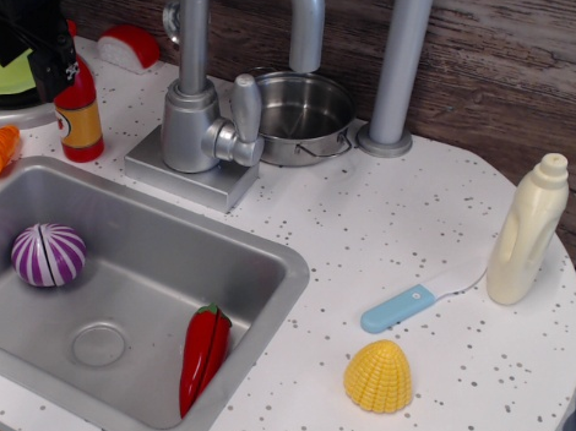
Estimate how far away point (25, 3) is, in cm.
45.6
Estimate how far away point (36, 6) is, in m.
0.465
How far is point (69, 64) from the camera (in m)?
0.469
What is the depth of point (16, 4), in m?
0.452
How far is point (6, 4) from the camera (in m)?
0.452
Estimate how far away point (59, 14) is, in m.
0.463
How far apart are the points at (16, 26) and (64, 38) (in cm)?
4.8
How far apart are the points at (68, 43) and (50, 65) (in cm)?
2.6
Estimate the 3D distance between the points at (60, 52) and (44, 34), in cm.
1.4
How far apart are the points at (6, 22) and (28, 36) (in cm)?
2.4
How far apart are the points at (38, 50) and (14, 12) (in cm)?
2.6
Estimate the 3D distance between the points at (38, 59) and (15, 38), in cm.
7.8
